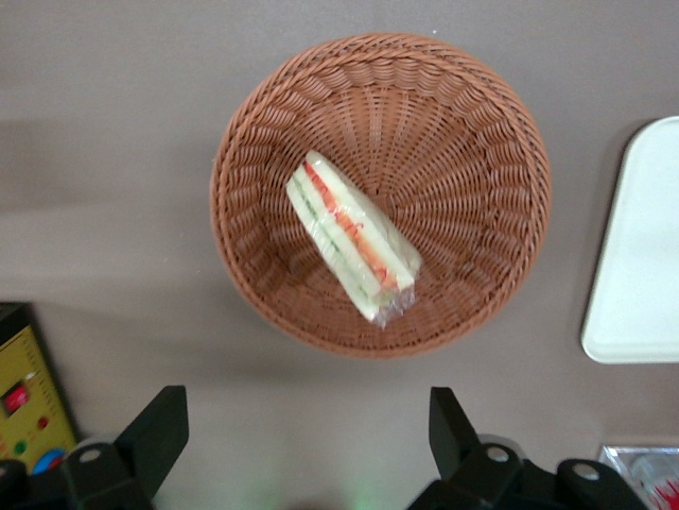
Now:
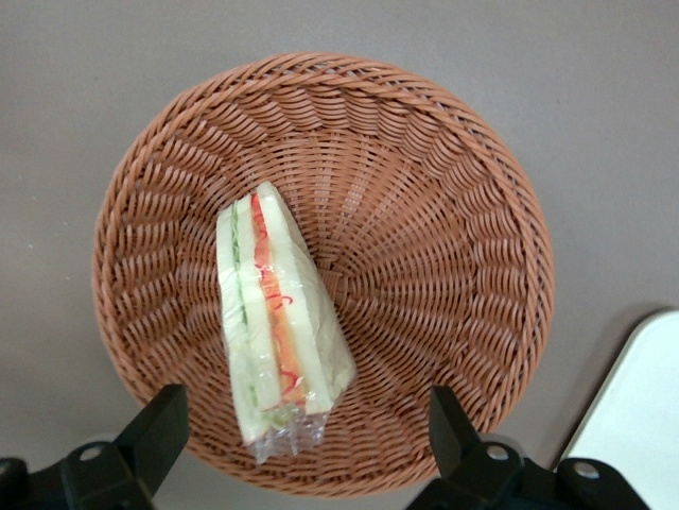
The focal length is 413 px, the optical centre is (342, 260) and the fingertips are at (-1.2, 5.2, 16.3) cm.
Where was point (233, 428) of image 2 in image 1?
[351, 327]
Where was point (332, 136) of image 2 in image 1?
[342, 97]
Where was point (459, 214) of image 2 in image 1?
[456, 115]
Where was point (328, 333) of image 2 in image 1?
[393, 237]
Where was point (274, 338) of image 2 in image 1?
[361, 252]
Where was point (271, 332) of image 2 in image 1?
[357, 249]
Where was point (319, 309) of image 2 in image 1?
[382, 224]
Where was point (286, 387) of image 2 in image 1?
[381, 278]
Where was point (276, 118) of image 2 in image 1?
[299, 102]
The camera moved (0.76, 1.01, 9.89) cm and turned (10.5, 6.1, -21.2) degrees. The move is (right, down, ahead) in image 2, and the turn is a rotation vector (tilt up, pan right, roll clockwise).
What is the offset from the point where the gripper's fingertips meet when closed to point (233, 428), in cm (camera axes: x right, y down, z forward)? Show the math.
In image 1: (351, 327)
Lens distortion: small
Without the rotation = (351, 327) rotated by (-10.5, -6.1, 21.2) degrees = (267, 397)
Shift in x = 267 - 233 = 34 px
Pixels from centre = 267 - 342 = -75 px
Depth = (focal length × move right - pixels from centre × move ahead) / shift = (413 × 0.76 - (-75) × 9.89) / 34 = (313.88 - (-741.75)) / 34 = 1055.63 / 34 = 31.0 cm
Right of the camera = (x - centre x) × depth / focal length = (233 - 342) × 31.0 / 413 = -8.2 cm
Down from the camera = (y - centre y) × depth / focal length = (428 - 260) × 31.0 / 413 = 12.6 cm
From the fingertips = (right, down, depth) - fingertips = (-8.2, 12.6, 31.0) - (-1.2, 5.2, 16.3) = (-7.0, 7.4, 14.7) cm
Between the fingers? no
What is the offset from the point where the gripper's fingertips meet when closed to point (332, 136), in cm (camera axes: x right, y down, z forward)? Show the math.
In image 1: (342, 97)
Lens distortion: small
Without the rotation = (342, 97) rotated by (-10.5, -6.1, 21.2) degrees = (342, 181)
Shift in y = 181 - 136 = 45 px
Pixels from centre = 181 - 260 = -79 px
Depth = (focal length × move down - pixels from centre × move ahead) / shift = (413 × 1.01 - (-79) × 9.89) / 45 = (417.13 - (-781.31)) / 45 = 1198.44 / 45 = 26.6 cm
Right of the camera = (x - centre x) × depth / focal length = (332 - 342) × 26.6 / 413 = -0.6 cm
Down from the camera = (y - centre y) × depth / focal length = (136 - 260) × 26.6 / 413 = -8.0 cm
From the fingertips = (right, down, depth) - fingertips = (-0.6, -8.0, 26.6) - (-1.2, 5.2, 16.3) = (0.6, -13.2, 10.3) cm
Between the fingers? no
